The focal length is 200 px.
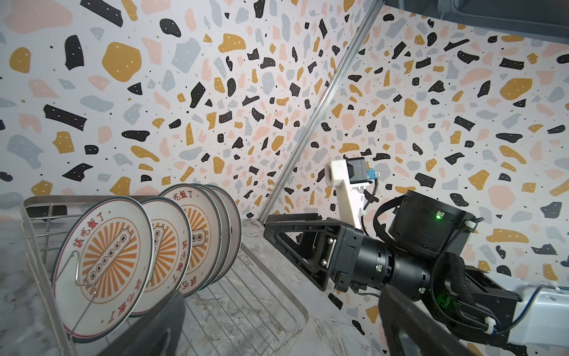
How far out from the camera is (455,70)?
2.144 ft

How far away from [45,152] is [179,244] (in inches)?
11.91

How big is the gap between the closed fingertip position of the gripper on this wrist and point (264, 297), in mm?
493

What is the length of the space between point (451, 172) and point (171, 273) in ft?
2.62

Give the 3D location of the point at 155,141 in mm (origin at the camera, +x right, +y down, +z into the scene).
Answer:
(-304, -105, 482)

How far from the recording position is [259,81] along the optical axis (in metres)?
0.59

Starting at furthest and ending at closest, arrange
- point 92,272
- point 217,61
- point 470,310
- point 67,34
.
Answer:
point 217,61 → point 67,34 → point 92,272 → point 470,310

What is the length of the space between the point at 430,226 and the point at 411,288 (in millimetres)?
73

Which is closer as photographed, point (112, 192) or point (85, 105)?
point (85, 105)

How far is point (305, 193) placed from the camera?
0.87 meters

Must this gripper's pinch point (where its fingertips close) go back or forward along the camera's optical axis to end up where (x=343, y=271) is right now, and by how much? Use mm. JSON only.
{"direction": "forward", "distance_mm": 114}

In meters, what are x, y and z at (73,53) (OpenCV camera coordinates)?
(-0.343, -0.207, 0.329)

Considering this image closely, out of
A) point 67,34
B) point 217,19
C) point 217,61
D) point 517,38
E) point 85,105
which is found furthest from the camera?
point 517,38

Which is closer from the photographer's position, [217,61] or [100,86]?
[100,86]

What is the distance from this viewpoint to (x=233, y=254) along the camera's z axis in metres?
0.40

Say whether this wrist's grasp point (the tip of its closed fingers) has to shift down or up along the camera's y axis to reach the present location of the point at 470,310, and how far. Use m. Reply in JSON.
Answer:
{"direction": "down", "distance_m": 0.070}

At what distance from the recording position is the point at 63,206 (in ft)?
1.38

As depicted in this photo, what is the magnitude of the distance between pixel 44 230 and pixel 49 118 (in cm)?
19.8

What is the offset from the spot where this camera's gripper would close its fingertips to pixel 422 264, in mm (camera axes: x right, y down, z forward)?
(171, 35, 145)

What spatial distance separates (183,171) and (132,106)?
7.65 inches

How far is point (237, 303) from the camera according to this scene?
47.2 cm

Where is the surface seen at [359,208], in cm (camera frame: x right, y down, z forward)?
(9.9, 2.5, 25.1)

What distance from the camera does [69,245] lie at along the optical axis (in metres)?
0.31

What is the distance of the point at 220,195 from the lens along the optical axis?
424mm

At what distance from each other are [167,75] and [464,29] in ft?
2.99

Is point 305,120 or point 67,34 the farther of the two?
point 305,120

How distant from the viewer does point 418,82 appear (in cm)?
70.1
